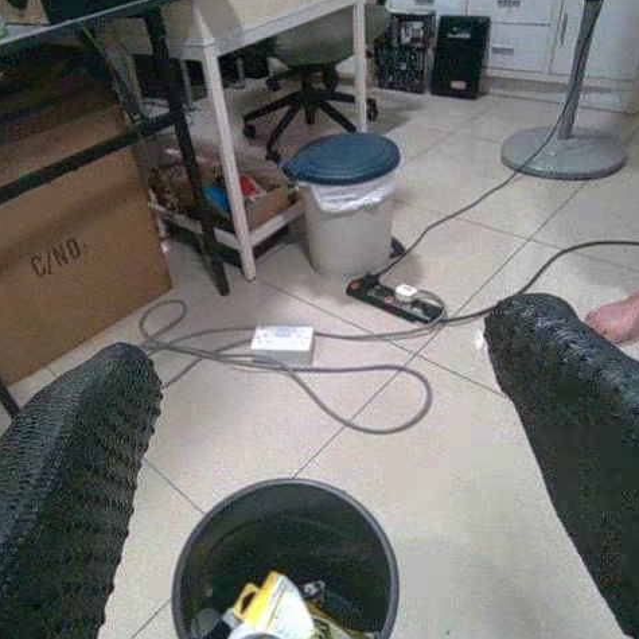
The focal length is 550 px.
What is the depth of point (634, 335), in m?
1.130
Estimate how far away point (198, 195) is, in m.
1.246
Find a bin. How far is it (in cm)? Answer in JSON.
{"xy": [240, 540], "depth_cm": 71.3}
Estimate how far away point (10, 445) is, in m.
0.068
